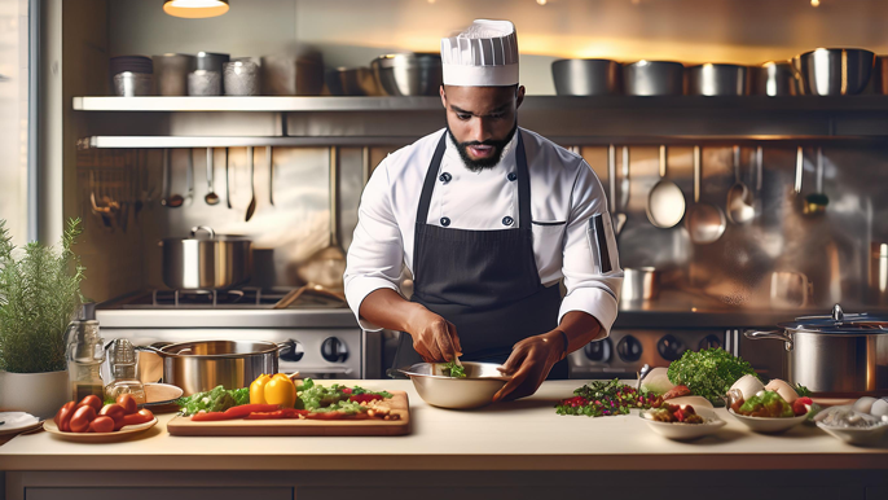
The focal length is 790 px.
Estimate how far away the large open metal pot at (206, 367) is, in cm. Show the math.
Opposite edges: (158, 355), (290, 341)
Real size ≈ 28.4 cm
Size in pixels = sqrt((290 - 158)^2 + (355 - 341)^2) = 133 px
Depth = focal length * real size / size in pixels = 790 * 28.4 / 133 = 168.7 cm
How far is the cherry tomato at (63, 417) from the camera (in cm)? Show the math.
Opposite edges: (70, 400), (61, 431)
Real size ≈ 5.8 cm
Size in pixels = sqrt((70 - 61)^2 + (431 - 400)^2) = 32 px
Depth = focal length * real size / size in pixels = 790 * 5.8 / 32 = 143.2 cm
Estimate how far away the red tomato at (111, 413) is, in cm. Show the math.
Opposite edges: (104, 405), (123, 426)
Real size ≈ 5.2 cm
Size in pixels = sqrt((123 - 104)^2 + (426 - 405)^2) = 28 px
Depth = focal length * real size / size in pixels = 790 * 5.2 / 28 = 146.7 cm
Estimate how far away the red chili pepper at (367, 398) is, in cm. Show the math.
Opposite edges: (349, 400), (381, 394)
Real size ≈ 6.9 cm
Size in pixels = sqrt((381 - 349)^2 + (400 - 394)^2) = 33 px
Depth = focal length * real size / size in pixels = 790 * 6.9 / 33 = 165.2 cm
